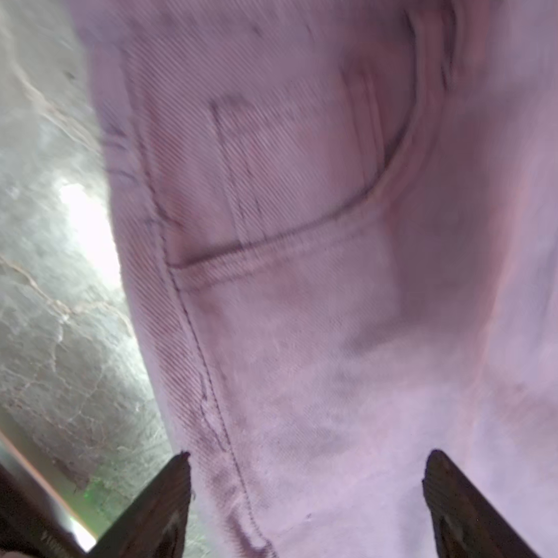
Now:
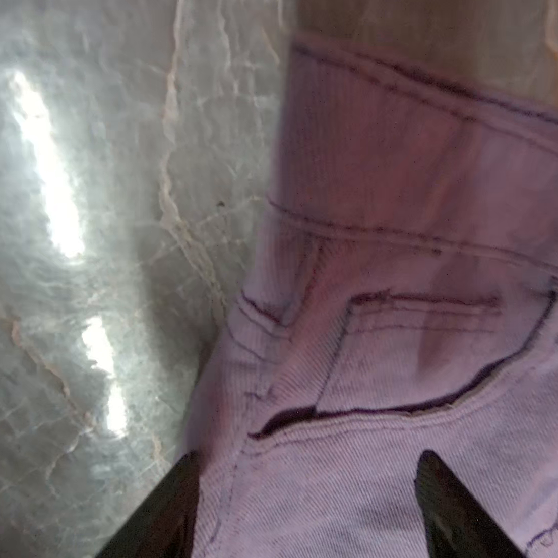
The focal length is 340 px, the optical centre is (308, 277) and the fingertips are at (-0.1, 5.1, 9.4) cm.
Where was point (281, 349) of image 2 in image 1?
[153, 166]
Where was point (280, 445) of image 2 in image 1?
[218, 283]
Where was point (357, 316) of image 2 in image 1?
[214, 122]
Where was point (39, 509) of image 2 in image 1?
[61, 402]
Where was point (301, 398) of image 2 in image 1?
[214, 229]
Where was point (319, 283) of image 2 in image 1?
[158, 91]
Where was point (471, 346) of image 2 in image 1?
[354, 122]
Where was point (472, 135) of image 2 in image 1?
out of view
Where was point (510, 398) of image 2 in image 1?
[433, 164]
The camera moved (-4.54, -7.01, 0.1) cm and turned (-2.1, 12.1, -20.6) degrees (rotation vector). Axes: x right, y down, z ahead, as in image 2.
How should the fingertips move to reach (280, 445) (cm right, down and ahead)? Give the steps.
Match in image 1: (218, 283)
Lens distortion: small
Corrected for the turn = (218, 283) rotated by (2.1, -12.1, 20.6) degrees = (143, 222)
Shift in y = 222 - 445 = -223 px
Pixels from centre = 222 - 277 = -55 px
Depth = (focal length × move down - pixels from centre × move ahead) / shift = (340 × (-7.01) - (-55) × 0.1) / (-223) = (-2383.4 - (-5.5)) / (-223) = -2377.9 / (-223) = 10.7 cm
Right of the camera ≈ -0.9 cm
Down from the camera ≈ 4.9 cm
Offset = (right, down, depth) - fingertips = (-0.9, 4.9, 10.7) - (-0.1, 5.1, 9.4) = (-0.8, -0.2, 1.3) cm
Would the fingertips close on that exact spot? maybe
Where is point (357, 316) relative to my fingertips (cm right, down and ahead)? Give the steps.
Match in image 1: (214, 122)
Lens distortion: small
Corrected for the turn = (214, 122) rotated by (2.1, -12.1, 20.6) degrees = (201, 57)
Shift in y = 57 - 316 = -259 px
Pixels from centre = 57 - 277 = -220 px
Depth = (focal length × move down - pixels from centre × move ahead) / shift = (340 × (-7.01) - (-220) × 0.1) / (-259) = (-2383.4 - (-22)) / (-259) = -2361.4 / (-259) = 9.1 cm
Right of the camera = (x - centre x) × depth / focal length = (357 - 308) × 9.1 / 340 = 1.3 cm
Down from the camera = (y - centre y) × depth / focal length = (316 - 277) × 9.1 / 340 = 1.0 cm
Offset = (right, down, depth) - fingertips = (1.3, 1.0, 9.1) - (-0.1, 5.1, 9.4) = (1.4, -4.1, -0.3) cm
Would the fingertips close on that exact spot? no
